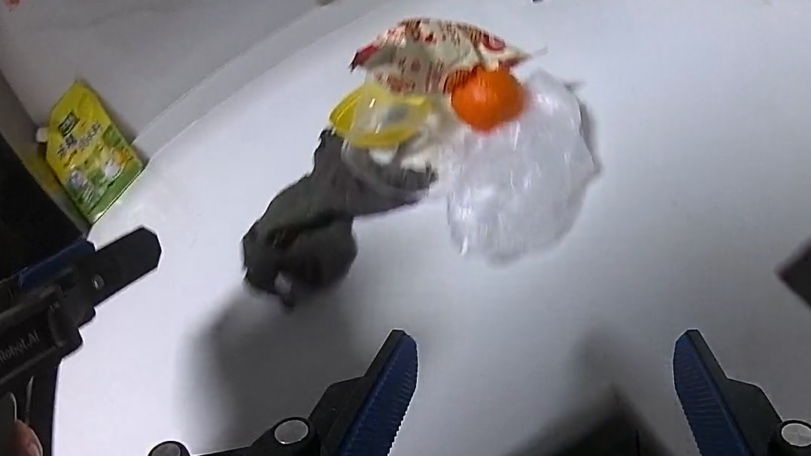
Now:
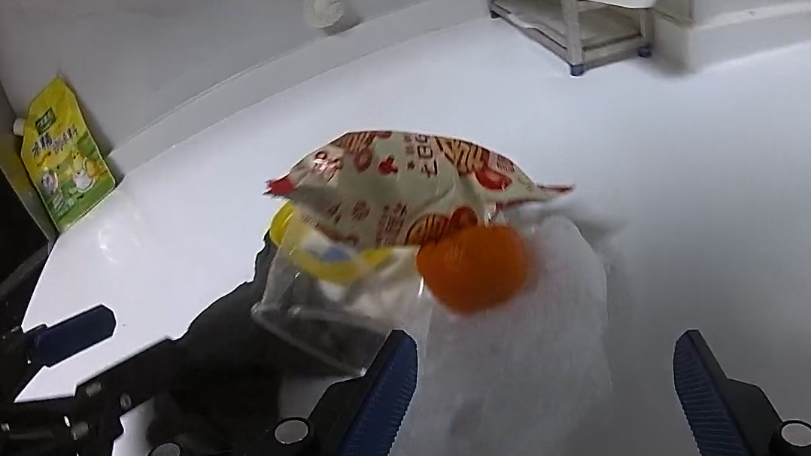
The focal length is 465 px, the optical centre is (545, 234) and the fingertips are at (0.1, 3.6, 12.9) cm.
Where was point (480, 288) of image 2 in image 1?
[496, 106]
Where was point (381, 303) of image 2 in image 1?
[420, 158]
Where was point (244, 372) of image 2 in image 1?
[318, 223]
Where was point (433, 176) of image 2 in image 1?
[458, 44]
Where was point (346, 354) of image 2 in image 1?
[404, 186]
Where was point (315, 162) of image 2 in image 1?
[388, 36]
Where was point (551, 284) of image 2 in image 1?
[543, 107]
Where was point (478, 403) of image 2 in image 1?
[495, 202]
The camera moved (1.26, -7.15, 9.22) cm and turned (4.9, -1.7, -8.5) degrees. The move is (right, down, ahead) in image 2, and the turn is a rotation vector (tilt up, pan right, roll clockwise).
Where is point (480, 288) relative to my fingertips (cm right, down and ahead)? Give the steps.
Match in image 1: (496, 106)
Lens distortion: small
Without the rotation = (496, 106) rotated by (-4.9, 1.7, 8.5) degrees = (527, 143)
Shift in y = 143 - 288 = -145 px
Pixels from centre = 143 - 234 = -91 px
Depth = (focal length × move down - pixels from centre × move ahead) / shift = (465 × (-7.15) - (-91) × 9.22) / (-145) = (-3324.75 - (-839.02)) / (-145) = -2485.73 / (-145) = 17.1 cm
Right of the camera = (x - centre x) × depth / focal length = (480 - 545) × 17.1 / 465 = -2.4 cm
Down from the camera = (y - centre y) × depth / focal length = (288 - 234) × 17.1 / 465 = 2.0 cm
Offset = (right, down, depth) - fingertips = (-2.4, 2.0, 17.1) - (0.1, 3.6, 12.9) = (-2.5, -1.6, 4.2) cm
Between the fingers? no
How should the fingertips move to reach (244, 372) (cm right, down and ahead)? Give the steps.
Match in image 1: (318, 223)
Lens distortion: too large to triangulate
Estimated depth ≈ 18.3 cm
Right of the camera ≈ -14.6 cm
Down from the camera ≈ 6.7 cm
Offset = (right, down, depth) - fingertips = (-14.6, 6.7, 18.3) - (0.1, 3.6, 12.9) = (-14.7, 3.1, 5.4) cm
Between the fingers? no
